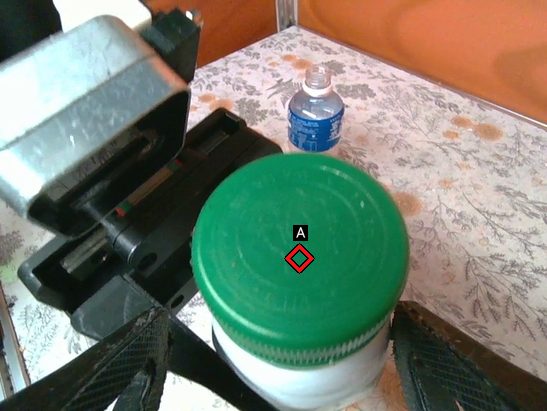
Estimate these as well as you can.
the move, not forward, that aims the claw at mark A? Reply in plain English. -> You point straight at mark A after moving 0.002 metres right and 0.040 metres up.
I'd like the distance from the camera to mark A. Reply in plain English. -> Mark A appears at a camera distance of 0.054 metres.
